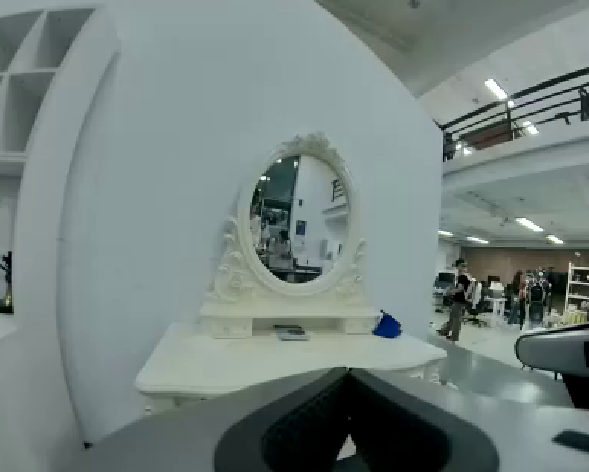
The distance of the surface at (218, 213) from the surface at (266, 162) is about 27.6 cm.
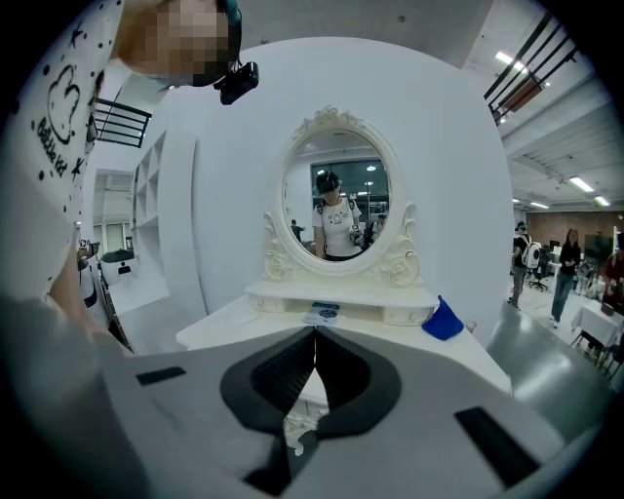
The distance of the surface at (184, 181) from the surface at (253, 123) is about 63.0 cm.
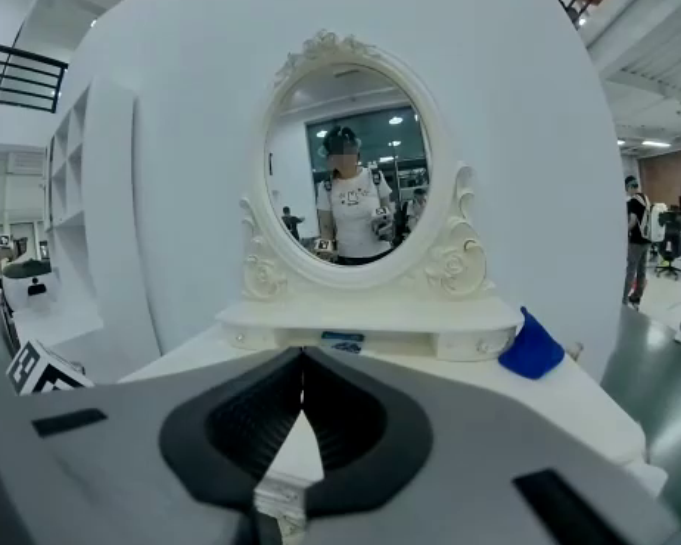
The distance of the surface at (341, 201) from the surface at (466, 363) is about 48.4 cm.
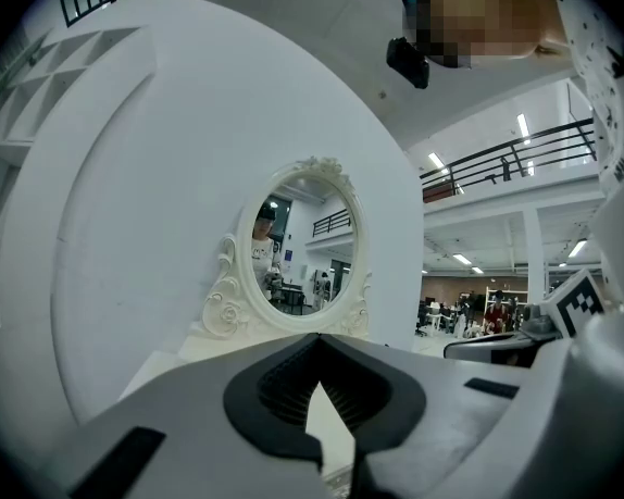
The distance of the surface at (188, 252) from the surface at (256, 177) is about 34.4 cm.
